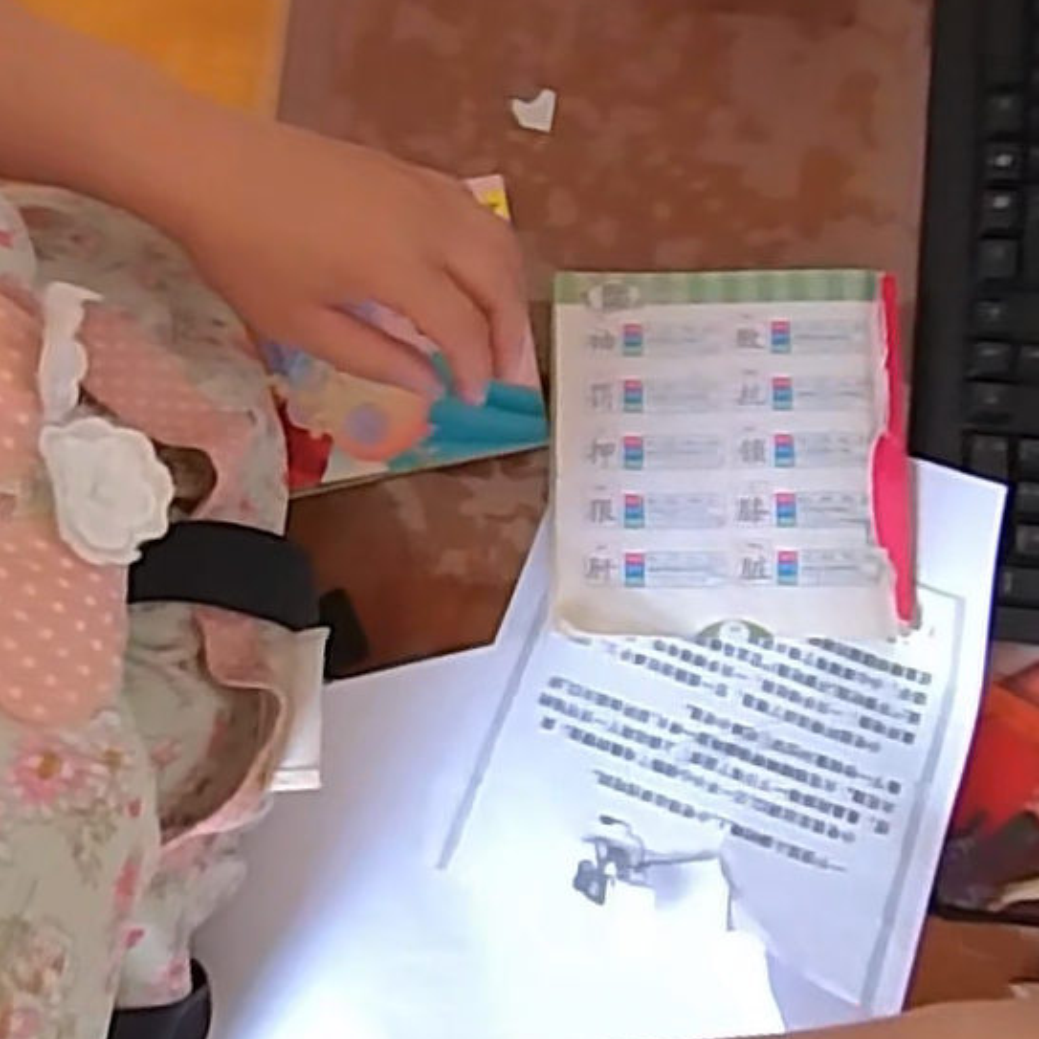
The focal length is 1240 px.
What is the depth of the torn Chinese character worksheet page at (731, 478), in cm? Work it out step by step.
Edge pixels: (767, 270), (769, 634)
Real size ~ 16.0 cm
Apparent size = sqrt((769 - 767)**2 + (634 - 270)**2) = 364 px
Depth = focal length * real size / apparent size = 1240 * 16.0 / 364 = 54.5 cm
